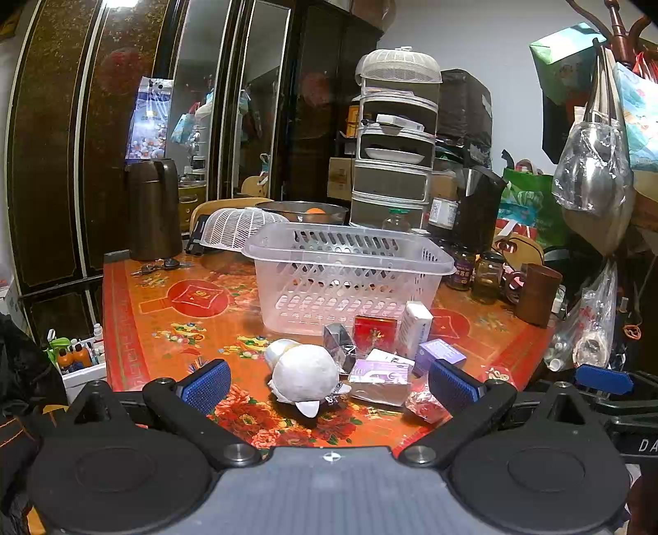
width check, the white toy near (304, 376) vs 3 cm: is it wider
Yes or no? -> Yes
the dark foil-wrapped box near (337, 340) or the white toy near (304, 376) nearer to camera -> The white toy
Find the distance between the white toy near (304, 376) and the dark foil-wrapped box near (337, 340). In cm, please. Round it. -> 10 cm
